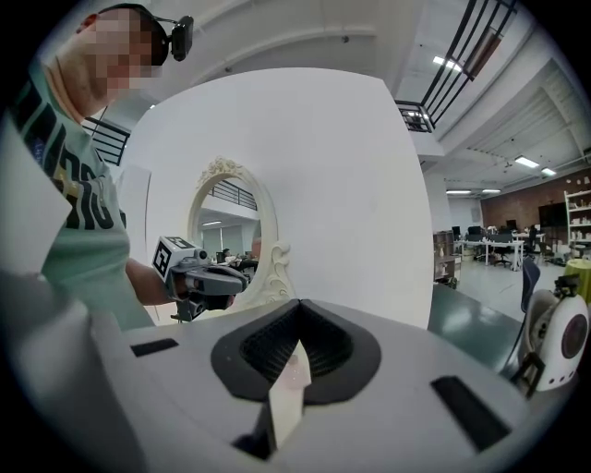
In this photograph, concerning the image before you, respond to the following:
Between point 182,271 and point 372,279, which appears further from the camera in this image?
point 372,279

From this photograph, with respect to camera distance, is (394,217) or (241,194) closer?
(394,217)

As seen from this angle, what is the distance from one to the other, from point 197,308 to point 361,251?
51.9 centimetres

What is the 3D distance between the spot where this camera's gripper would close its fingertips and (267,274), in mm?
454

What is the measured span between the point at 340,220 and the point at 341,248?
0.353 feet

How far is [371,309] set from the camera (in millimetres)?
475

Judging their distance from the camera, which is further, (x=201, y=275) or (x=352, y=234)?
(x=352, y=234)

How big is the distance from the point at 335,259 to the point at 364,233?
0.14 meters

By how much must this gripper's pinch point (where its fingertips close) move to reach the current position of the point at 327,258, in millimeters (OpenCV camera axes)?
(120, 43, 409)

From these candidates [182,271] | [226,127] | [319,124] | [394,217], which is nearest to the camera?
[182,271]

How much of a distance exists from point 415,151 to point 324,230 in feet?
1.82

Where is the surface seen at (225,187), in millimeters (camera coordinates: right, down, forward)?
(-366, -234, 651)

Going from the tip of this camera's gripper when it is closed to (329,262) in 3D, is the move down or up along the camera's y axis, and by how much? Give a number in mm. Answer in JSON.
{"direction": "down", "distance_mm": 61}

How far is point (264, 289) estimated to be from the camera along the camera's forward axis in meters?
0.54

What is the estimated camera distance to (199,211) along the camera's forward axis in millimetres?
687

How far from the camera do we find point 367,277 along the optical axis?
1.592 feet

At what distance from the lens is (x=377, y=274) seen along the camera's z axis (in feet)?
1.57

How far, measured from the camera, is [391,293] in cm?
46.4

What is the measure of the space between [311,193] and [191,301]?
49.8 centimetres

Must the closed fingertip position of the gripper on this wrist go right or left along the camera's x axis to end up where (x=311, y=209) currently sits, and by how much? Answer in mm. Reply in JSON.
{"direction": "right", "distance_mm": 62}

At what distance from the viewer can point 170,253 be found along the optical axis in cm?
19.0

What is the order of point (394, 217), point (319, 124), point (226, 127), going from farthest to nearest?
point (226, 127) → point (319, 124) → point (394, 217)

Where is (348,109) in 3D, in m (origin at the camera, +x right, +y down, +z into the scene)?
(0.242, -0.584, 0.510)

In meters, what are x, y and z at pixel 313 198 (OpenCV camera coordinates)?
(0.063, -0.134, 0.530)

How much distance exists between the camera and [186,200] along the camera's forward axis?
641 millimetres

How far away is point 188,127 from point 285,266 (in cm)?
111.1

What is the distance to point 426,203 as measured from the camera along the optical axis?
44.8 centimetres
